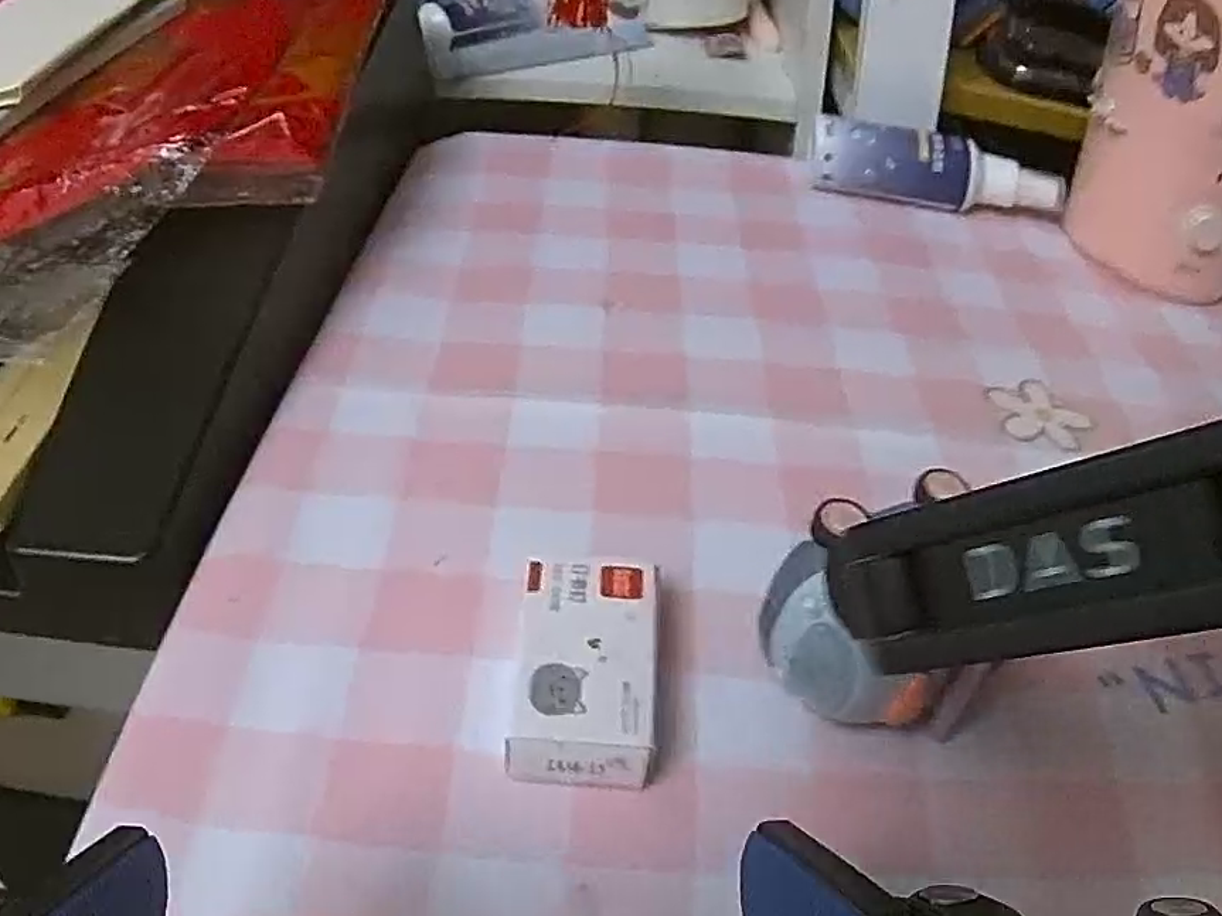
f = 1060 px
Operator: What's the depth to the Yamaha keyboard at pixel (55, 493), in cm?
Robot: 27.7 centimetres.
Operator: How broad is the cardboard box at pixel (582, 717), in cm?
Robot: 2.9 centimetres.
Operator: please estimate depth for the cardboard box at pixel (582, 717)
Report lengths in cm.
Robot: 21.5 centimetres.
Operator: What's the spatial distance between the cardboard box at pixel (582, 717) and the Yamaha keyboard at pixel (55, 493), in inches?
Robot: 6.3 inches.
